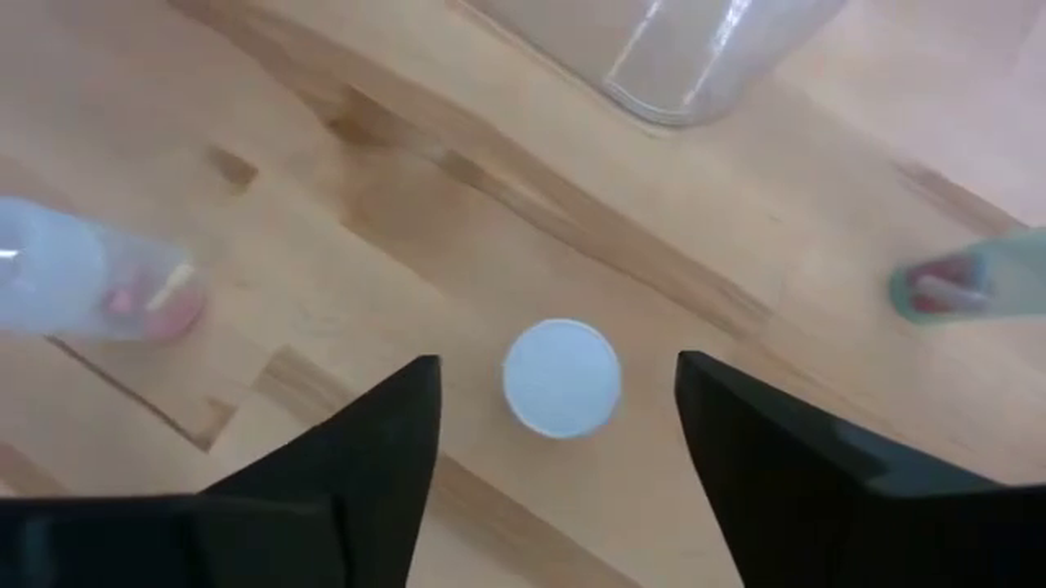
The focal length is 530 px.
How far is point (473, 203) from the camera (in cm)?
18.3
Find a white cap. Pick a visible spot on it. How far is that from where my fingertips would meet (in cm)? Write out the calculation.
Where the fingertips would meet: pixel (573, 385), depth ≈ 10.9 cm
White cap: pixel (561, 374), depth ≈ 11.4 cm
Forward = object depth - fingertip depth = 11.4 - 10.9 = 0.5 cm
Right of the fingertips ≈ -0.2 cm
Down from the fingertips ≈ -0.1 cm
Total distance = √(forward² + right² + down²) = √(0.5² + (-0.2)² + (-0.1)²) = 0.5 cm
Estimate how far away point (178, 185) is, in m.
0.186
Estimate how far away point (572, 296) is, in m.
0.178
